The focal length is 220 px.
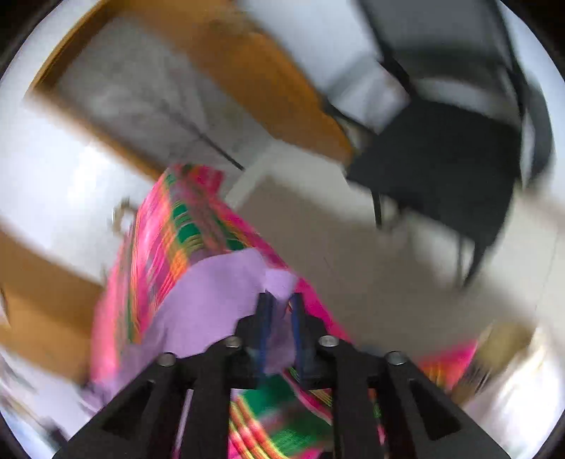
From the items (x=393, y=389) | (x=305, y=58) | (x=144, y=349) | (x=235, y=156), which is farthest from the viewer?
(x=235, y=156)

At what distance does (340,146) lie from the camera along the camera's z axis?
94.1cm

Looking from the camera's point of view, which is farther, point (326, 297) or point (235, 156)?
point (235, 156)

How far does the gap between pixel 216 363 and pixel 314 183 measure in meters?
1.215

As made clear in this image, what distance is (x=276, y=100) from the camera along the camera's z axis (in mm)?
936

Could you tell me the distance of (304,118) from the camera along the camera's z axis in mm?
935

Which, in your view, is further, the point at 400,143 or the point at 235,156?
the point at 235,156

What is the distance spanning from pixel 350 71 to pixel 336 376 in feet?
2.160

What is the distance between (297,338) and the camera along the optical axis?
8.5cm

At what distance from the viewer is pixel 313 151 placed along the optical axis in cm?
132.9

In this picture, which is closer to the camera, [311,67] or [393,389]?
[393,389]

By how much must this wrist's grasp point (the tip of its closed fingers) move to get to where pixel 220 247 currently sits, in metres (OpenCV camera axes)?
(-0.071, -0.031, 0.114)

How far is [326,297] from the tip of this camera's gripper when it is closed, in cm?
81.1

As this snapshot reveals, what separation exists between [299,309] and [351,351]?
36 millimetres

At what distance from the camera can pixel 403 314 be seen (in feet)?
2.161

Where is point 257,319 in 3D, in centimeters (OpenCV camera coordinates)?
(-1.1, 3.5, 9.4)

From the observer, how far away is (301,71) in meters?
0.667

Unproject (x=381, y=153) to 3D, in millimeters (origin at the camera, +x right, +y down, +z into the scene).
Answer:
(254, -228, 483)

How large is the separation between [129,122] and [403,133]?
5.567 ft

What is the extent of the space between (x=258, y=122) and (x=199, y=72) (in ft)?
2.197

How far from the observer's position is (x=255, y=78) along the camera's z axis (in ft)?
2.683

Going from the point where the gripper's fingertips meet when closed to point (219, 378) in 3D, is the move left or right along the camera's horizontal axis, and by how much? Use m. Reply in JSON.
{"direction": "left", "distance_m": 0.021}

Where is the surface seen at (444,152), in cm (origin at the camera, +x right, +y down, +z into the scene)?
(37.0, -20.5, 36.3)

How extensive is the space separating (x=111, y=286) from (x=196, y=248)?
0.672 m

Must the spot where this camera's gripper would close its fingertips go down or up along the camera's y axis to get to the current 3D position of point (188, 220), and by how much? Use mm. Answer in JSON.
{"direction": "up", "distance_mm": 67}

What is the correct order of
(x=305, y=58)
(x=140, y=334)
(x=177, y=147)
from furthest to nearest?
(x=177, y=147) > (x=305, y=58) > (x=140, y=334)

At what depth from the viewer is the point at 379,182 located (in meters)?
0.461
